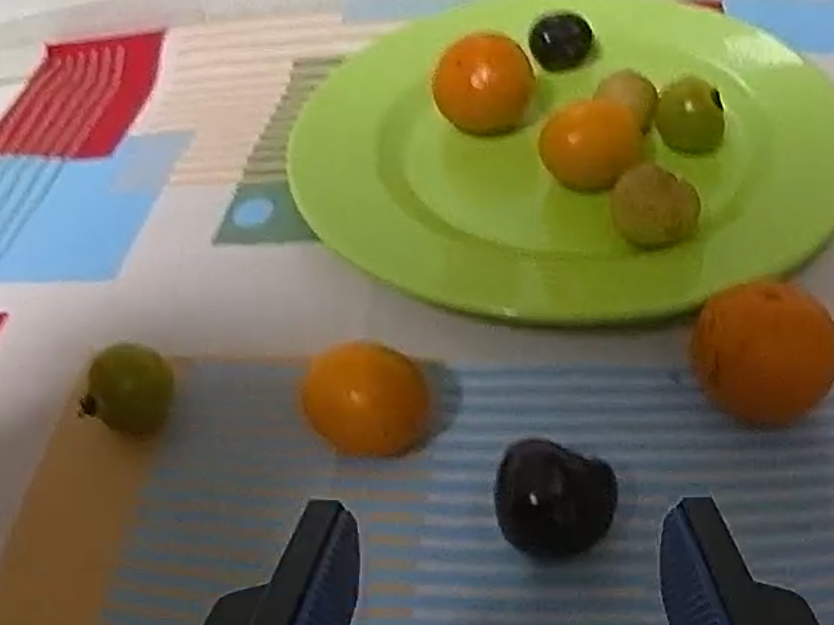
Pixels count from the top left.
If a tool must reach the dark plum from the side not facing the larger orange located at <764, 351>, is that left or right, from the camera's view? Left.
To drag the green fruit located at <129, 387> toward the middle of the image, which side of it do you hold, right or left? Right.
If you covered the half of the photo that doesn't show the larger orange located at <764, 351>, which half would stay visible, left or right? Right.
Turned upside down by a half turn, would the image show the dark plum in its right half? No.
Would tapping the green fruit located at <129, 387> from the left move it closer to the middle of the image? Yes.
